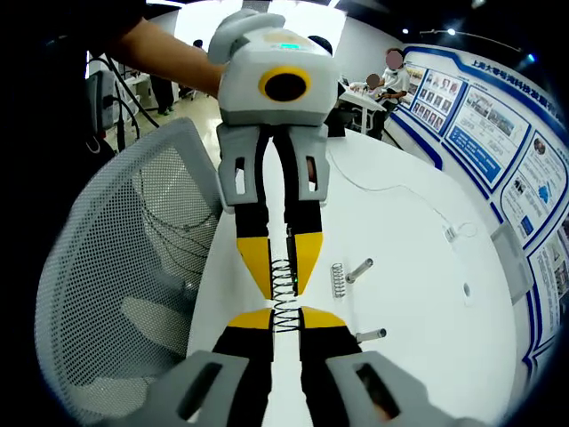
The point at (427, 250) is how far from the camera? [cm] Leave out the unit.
35
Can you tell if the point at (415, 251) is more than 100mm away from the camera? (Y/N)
Y.
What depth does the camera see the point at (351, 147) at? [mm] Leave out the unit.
590
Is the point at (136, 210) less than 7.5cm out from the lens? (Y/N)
N.
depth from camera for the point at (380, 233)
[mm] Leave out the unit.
350
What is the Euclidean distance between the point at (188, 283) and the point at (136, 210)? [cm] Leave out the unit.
14
